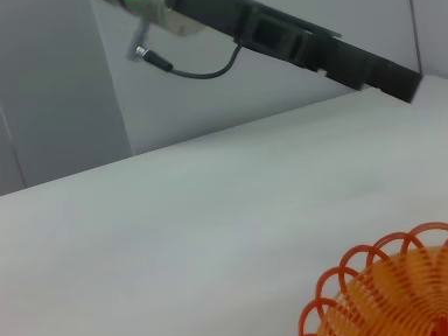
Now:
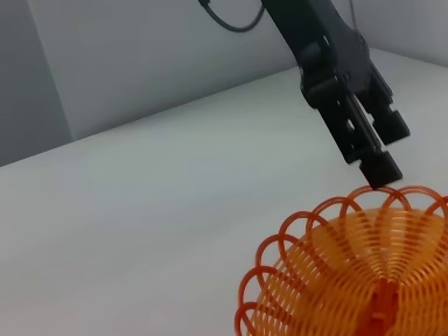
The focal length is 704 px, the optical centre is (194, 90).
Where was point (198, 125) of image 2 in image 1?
[257, 147]
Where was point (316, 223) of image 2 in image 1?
[377, 257]
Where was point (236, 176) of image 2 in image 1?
[294, 202]
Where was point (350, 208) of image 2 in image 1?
[412, 244]
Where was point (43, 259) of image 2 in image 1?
[105, 274]
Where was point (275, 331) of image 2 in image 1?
out of view
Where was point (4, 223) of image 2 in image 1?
[67, 235]
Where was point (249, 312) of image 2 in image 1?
out of view
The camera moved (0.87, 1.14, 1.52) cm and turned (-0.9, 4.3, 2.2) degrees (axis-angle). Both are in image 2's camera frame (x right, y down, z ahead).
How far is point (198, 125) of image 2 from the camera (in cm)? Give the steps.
Same point in image 1: (257, 147)
Lens distortion: small
Corrected for the turn = (257, 147) rotated by (0.9, -4.3, -2.2) degrees = (206, 134)
Disparity in y = 134 - 125 = 9 px, too small to triangulate
Depth ≈ 78.8 cm
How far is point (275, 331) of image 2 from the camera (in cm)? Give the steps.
Same point in image 1: out of view, so can't triangulate
Depth ≈ 37.4 cm
